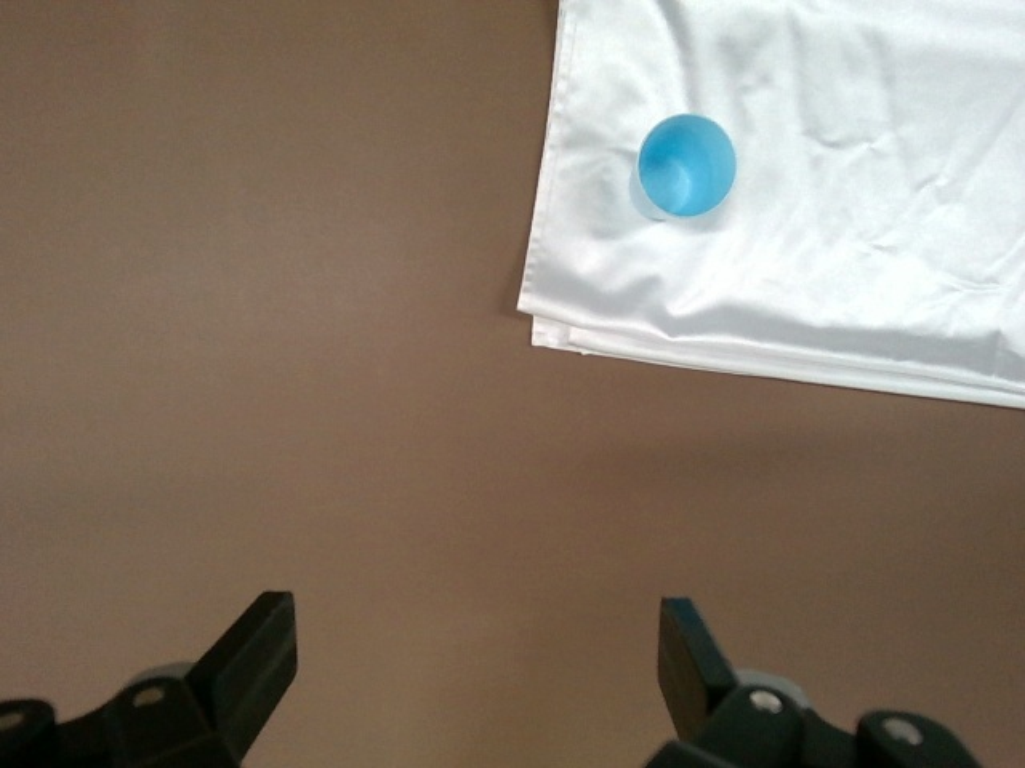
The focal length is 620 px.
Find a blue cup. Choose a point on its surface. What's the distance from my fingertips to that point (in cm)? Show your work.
Where the fingertips would meet: at (478, 625), depth ≈ 16.4 cm
Blue cup: at (684, 172), depth ≈ 51.5 cm
Forward = object depth - fingertip depth = 51.5 - 16.4 = 35.1 cm
Right of the fingertips ≈ 14.9 cm
Down from the fingertips ≈ -24.4 cm
Straight-line distance = √(forward² + right² + down²) = √(35.1² + 14.9² + (-24.4)²) = 45.3 cm
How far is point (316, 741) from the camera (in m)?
0.610
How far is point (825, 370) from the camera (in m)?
0.562
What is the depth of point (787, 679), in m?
0.603
